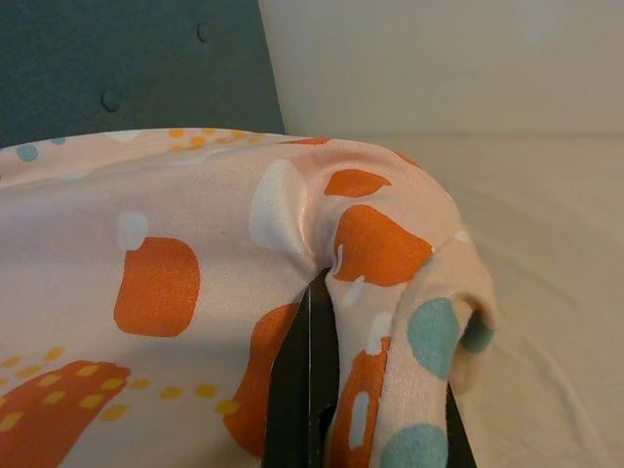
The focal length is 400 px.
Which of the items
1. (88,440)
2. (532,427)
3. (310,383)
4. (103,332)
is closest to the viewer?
(310,383)

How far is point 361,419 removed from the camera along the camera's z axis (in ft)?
0.201

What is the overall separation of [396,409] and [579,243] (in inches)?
22.03

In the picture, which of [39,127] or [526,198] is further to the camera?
[526,198]

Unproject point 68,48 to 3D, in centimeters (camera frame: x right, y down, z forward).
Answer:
(-24.0, -17.9, 38.8)

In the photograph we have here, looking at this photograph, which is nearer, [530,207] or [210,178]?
[210,178]

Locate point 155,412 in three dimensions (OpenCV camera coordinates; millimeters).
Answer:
(-39, 46, 98)

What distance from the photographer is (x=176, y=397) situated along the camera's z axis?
3.95 inches

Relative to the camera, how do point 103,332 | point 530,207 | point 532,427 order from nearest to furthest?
point 103,332, point 532,427, point 530,207

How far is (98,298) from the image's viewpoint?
0.122m

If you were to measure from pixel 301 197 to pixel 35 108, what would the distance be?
1.225 ft

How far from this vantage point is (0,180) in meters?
0.139

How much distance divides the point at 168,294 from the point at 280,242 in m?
0.037

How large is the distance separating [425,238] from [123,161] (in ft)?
0.366

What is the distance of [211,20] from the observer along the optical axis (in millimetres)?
621

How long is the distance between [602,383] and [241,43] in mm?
723

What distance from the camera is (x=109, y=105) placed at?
1.452ft

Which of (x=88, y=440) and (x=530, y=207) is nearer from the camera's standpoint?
(x=88, y=440)

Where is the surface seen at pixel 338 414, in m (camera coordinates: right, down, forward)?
(0.004, 0.031, 0.065)

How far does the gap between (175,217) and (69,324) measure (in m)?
0.047

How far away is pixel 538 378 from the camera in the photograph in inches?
14.76

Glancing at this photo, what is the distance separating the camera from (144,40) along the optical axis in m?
0.486

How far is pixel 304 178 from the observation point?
114mm
